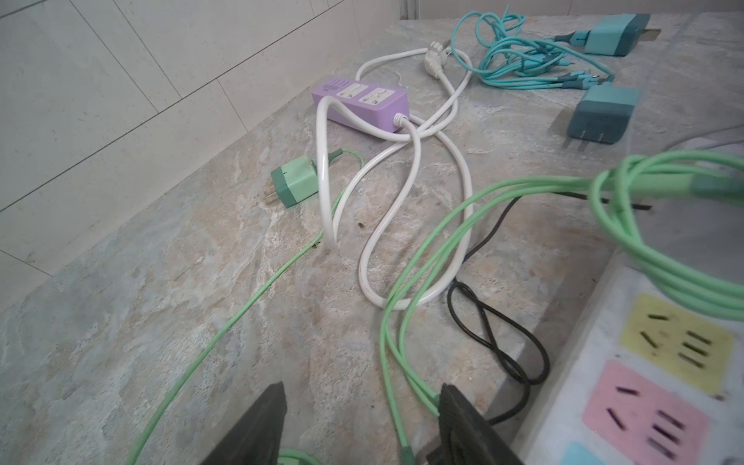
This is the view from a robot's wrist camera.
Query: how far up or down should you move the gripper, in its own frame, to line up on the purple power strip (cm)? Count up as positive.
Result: 9.3
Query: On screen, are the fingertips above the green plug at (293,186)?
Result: no
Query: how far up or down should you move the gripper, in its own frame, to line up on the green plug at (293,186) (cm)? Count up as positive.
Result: 1.8
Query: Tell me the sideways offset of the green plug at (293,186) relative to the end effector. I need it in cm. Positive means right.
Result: -6.7
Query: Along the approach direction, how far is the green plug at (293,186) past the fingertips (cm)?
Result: 21.2
